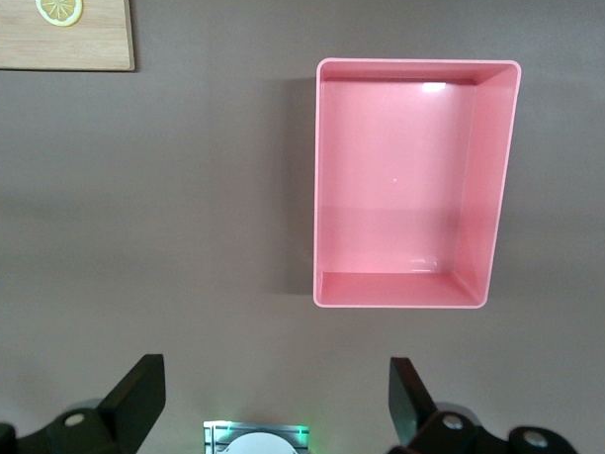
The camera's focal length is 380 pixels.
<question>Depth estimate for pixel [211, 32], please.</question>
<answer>52.6 cm</answer>
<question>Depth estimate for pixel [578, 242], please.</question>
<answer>60.0 cm</answer>
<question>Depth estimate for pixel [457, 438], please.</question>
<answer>9.7 cm</answer>
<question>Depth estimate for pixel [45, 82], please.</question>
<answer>54.8 cm</answer>
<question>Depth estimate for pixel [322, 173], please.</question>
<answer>57.7 cm</answer>
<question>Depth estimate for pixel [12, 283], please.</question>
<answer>63.8 cm</answer>
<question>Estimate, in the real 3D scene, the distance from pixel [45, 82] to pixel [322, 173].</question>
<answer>42.1 cm</answer>
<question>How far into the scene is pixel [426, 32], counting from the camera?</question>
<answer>52.1 cm</answer>
